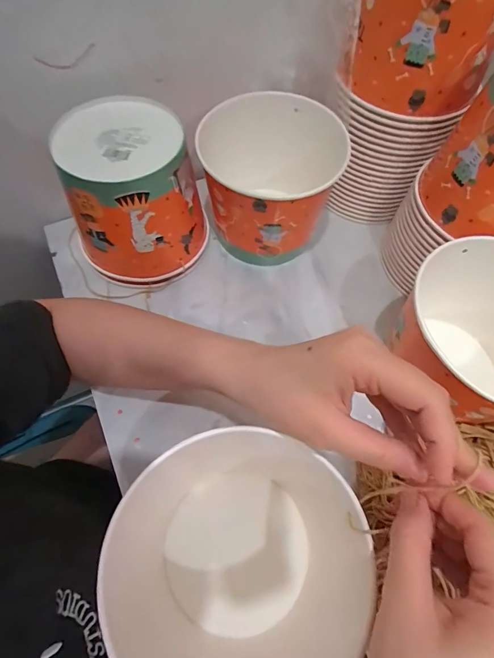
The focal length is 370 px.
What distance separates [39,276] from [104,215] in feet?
0.796

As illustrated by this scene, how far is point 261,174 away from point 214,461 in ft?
1.190

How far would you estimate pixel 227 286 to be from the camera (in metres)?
0.476

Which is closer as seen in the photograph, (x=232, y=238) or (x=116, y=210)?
(x=116, y=210)

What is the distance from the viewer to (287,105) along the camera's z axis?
43.1 cm

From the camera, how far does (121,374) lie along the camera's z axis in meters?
0.328

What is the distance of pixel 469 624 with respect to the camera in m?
0.166

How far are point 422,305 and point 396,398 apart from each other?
28.3 cm

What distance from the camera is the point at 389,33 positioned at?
1.138ft

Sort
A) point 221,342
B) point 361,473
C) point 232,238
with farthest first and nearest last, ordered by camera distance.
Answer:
point 232,238
point 361,473
point 221,342

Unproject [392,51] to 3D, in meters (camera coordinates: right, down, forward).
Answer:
(0.137, -0.262, 0.354)

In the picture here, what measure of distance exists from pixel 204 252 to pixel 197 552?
0.336 meters

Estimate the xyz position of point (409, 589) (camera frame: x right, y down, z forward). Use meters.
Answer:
(0.082, 0.132, 0.188)

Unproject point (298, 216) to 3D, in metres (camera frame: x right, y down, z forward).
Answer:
(0.055, -0.120, 0.401)

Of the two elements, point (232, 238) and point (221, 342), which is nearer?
point (221, 342)

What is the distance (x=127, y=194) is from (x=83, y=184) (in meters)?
0.041

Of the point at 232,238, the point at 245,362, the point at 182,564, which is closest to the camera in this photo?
the point at 245,362

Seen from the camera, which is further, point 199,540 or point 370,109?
point 370,109

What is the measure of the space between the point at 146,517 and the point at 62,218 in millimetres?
407

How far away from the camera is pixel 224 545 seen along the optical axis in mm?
338

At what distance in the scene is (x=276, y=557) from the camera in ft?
1.082

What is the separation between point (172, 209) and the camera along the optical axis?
1.306 feet

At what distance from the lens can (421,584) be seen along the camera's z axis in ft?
0.614
